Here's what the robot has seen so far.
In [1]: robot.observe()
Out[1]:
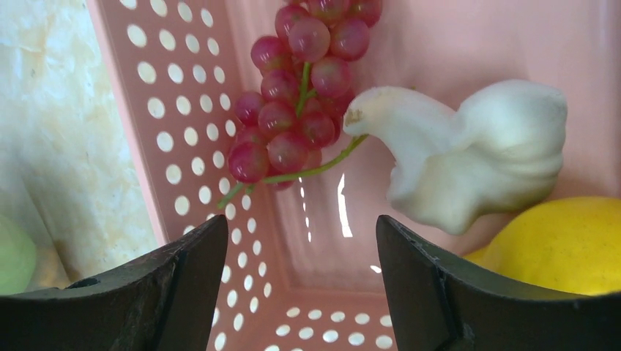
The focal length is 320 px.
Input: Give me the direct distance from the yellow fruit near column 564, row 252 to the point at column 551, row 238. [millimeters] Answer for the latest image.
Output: Approx. 6 mm.
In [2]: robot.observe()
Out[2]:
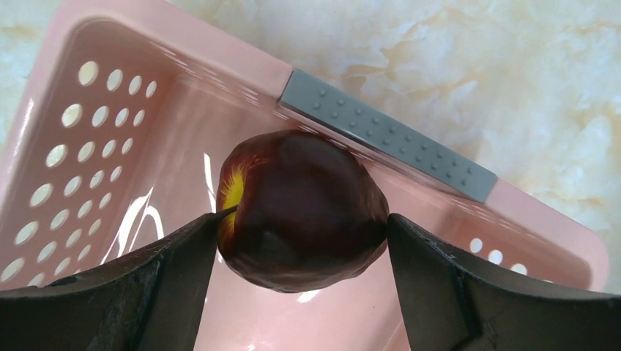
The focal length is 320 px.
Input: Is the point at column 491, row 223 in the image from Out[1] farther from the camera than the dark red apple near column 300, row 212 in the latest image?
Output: Yes.
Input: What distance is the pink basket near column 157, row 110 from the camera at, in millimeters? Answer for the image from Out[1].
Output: Approx. 136 mm.
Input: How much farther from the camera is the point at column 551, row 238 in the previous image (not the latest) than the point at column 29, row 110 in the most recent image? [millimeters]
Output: 21 mm.
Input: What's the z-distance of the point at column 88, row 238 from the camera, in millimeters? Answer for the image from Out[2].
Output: Approx. 155 mm.
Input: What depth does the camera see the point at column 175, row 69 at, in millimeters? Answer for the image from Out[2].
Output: Approx. 145 mm.
